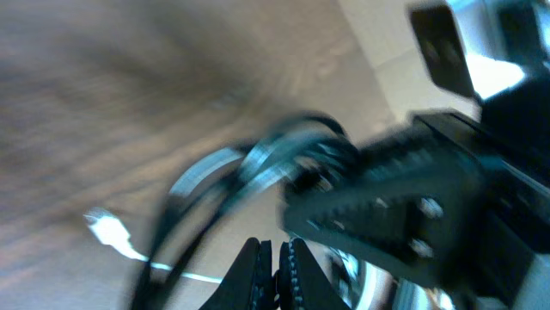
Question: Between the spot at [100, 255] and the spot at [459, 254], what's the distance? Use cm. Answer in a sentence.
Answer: The distance separating the spot at [100, 255] and the spot at [459, 254] is roughly 24 cm.

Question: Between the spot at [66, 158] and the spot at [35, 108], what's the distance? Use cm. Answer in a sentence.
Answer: The distance separating the spot at [66, 158] and the spot at [35, 108] is roughly 4 cm.

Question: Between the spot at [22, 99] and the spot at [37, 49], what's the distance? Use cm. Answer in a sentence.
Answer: The distance separating the spot at [22, 99] and the spot at [37, 49] is roughly 5 cm.

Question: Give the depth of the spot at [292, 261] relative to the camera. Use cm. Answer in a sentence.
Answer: Looking through the camera, the spot at [292, 261] is about 8 cm away.

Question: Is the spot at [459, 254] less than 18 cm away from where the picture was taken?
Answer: yes

